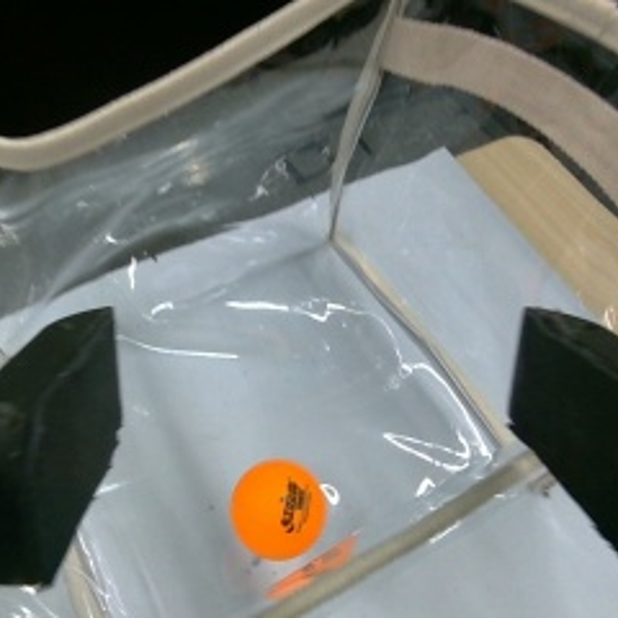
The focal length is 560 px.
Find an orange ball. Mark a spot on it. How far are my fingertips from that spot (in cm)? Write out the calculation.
Where the fingertips would meet: at (313, 341), depth ≈ 11.2 cm
Orange ball: at (279, 505), depth ≈ 30.2 cm
Forward = object depth − fingertip depth = 30.2 − 11.2 = 19.0 cm
Right of the fingertips ≈ -0.3 cm
Down from the fingertips ≈ 10.0 cm
Distance = √(forward² + right² + down²) = √(19.0² + (-0.3)² + 10.0²) = 21.5 cm
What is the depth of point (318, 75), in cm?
23.6
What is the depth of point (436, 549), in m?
0.296
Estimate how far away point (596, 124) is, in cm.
22.4
